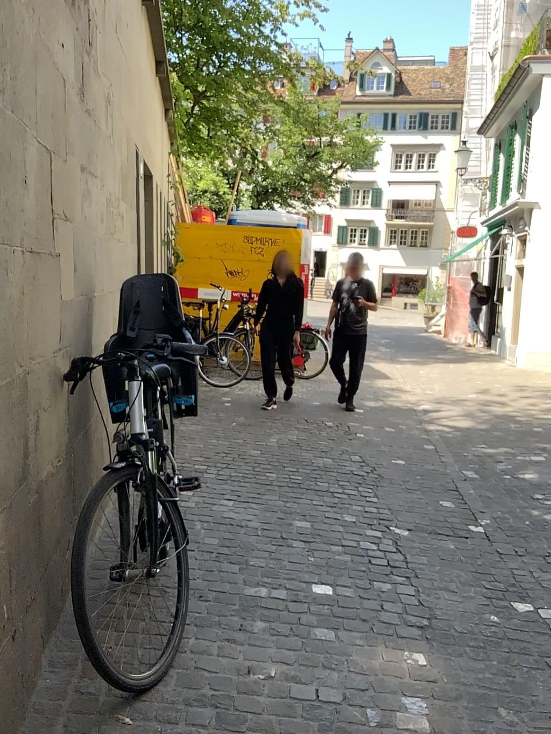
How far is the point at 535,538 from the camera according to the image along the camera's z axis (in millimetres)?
4328

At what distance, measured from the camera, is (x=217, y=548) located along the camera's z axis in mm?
3753

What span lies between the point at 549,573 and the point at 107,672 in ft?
7.97

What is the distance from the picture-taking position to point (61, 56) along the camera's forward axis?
274 cm

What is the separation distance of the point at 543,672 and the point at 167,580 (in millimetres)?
1502

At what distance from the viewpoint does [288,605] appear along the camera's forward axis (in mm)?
3179

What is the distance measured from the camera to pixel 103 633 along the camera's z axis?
2693 mm

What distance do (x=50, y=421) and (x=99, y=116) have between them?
2.03 meters

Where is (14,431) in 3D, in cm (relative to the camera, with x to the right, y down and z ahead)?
(-72, 18, 210)

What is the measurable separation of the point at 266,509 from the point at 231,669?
6.13ft

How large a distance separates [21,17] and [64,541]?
1823mm

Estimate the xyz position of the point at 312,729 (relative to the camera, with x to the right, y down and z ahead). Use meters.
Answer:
(0.11, 1.08, 2.30)

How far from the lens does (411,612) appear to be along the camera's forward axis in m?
3.24

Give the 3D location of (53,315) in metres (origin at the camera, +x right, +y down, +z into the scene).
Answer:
(-0.79, -0.18, 2.66)

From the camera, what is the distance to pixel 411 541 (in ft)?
13.6

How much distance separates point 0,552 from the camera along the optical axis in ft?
6.49

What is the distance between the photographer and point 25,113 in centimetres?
217
